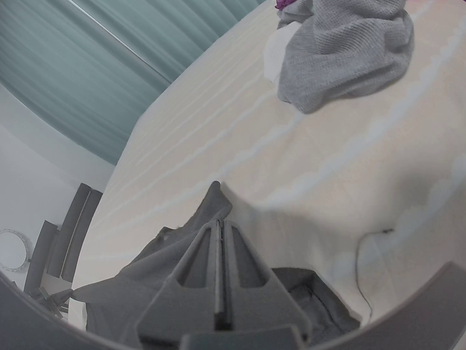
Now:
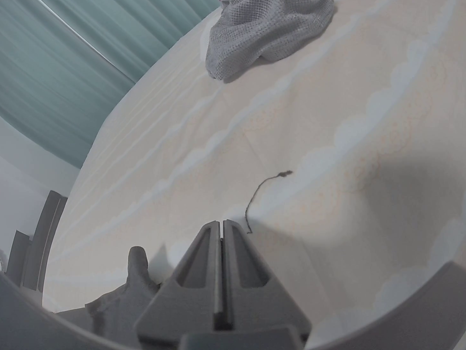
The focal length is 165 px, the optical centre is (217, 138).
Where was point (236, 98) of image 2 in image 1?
[323, 137]
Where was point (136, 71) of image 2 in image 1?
[172, 71]
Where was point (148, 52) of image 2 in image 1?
[183, 53]
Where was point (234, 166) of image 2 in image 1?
[332, 216]
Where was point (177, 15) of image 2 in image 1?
[213, 16]
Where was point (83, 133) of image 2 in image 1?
[117, 130]
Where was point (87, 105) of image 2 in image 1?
[121, 104]
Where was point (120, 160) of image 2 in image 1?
[173, 175]
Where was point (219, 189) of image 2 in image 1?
[317, 237]
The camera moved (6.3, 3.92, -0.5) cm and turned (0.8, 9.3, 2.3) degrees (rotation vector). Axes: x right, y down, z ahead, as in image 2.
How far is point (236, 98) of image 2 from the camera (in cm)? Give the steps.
In image 1: (323, 137)
Lens distortion: too large to triangulate
Estimated depth ≈ 17.3 cm
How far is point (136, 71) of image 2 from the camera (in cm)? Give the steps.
In image 1: (172, 71)
Lens distortion: too large to triangulate
Estimated depth ≈ 122.0 cm
